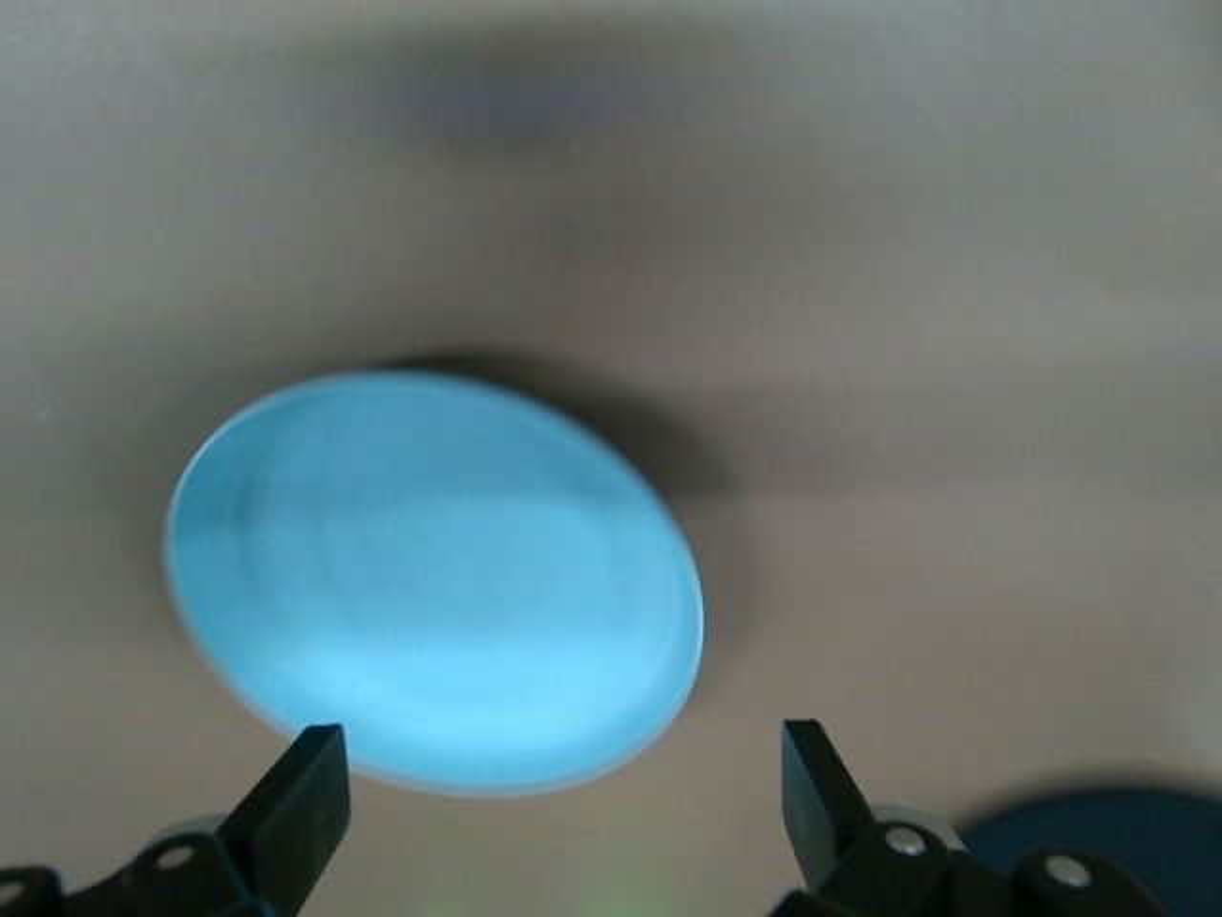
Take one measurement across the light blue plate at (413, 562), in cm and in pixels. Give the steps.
Real size ~ 20.2 cm
Edges: (194, 458), (682, 703)
Size in pixels = sqrt((682 - 194)**2 + (703 - 458)**2) = 546 px
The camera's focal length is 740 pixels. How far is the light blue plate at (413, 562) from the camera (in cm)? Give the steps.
Distance = focal length * real size / size in pixels = 740 * 20.2 / 546 = 27.4 cm
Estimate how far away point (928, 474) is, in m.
0.256
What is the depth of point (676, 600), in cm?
27.8
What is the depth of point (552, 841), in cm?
38.1
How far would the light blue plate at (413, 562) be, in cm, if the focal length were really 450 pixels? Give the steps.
Distance = focal length * real size / size in pixels = 450 * 20.2 / 546 = 16.6 cm
